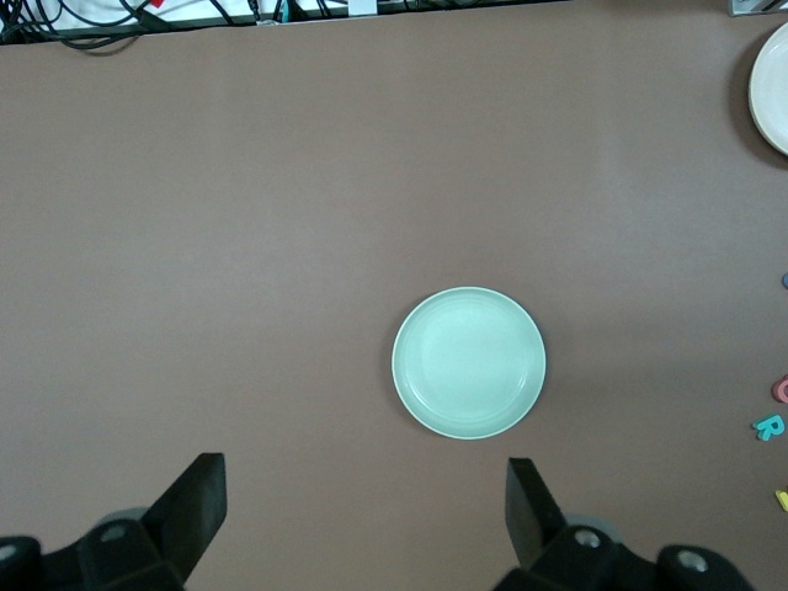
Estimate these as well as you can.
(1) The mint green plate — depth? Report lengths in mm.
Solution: 641
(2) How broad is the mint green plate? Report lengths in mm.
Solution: 199
